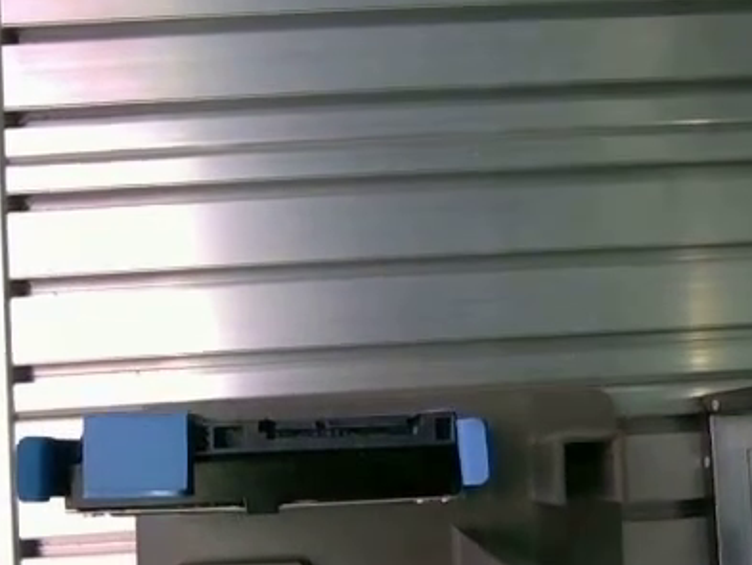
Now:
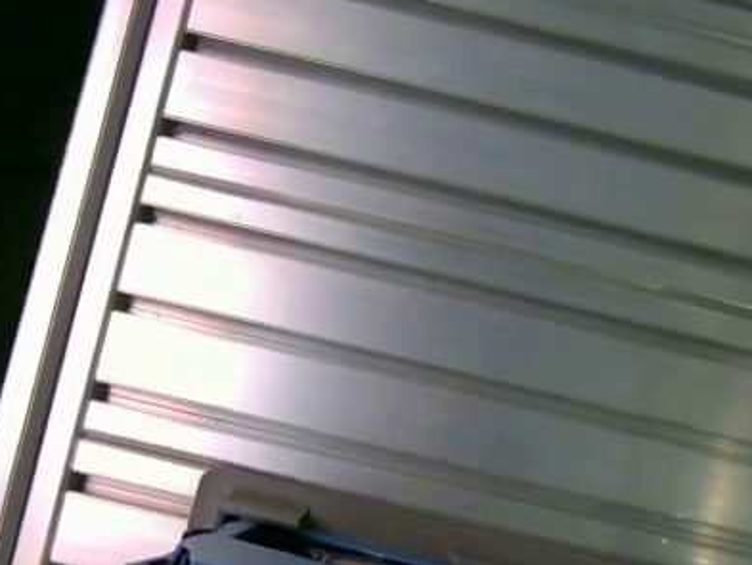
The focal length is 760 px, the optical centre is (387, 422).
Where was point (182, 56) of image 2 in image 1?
[6, 50]
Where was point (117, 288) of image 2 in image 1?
[9, 276]
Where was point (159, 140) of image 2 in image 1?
[8, 132]
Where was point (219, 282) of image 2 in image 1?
[99, 244]
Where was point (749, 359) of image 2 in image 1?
[597, 172]
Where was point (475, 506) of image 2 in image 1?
[389, 376]
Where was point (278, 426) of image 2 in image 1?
[190, 356]
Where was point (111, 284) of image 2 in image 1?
[3, 274]
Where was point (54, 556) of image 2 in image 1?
[23, 532]
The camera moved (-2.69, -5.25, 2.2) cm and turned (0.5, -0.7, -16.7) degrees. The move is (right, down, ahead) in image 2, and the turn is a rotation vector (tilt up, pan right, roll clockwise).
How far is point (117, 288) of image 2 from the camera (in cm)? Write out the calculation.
Same point in image 1: (9, 276)
Lens distortion: small
With the camera's turn undone = (9, 276) rotated by (-0.5, 0.7, 16.7) degrees = (78, 183)
Shift in y = 183 - 288 = -105 px
Pixels from centre = 183 - 422 = -239 px
Depth = (focal length * move down - pixels from centre * move ahead) / shift = (760 * (-5.25) - (-239) * 2.2) / (-105) = (-3990 - (-525.8)) / (-105) = -3464.2 / (-105) = 33.0 cm
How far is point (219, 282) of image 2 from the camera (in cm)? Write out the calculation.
Same point in image 1: (99, 244)
Lens distortion: small
With the camera's turn undone = (99, 244) rotated by (-0.5, 0.7, 16.7) degrees = (172, 178)
Shift in y = 178 - 282 = -104 px
Pixels from centre = 178 - 422 = -244 px
Depth = (focal length * move down - pixels from centre * move ahead) / shift = (760 * (-5.25) - (-244) * 2.2) / (-104) = (-3990 - (-536.8)) / (-104) = -3453.2 / (-104) = 33.2 cm
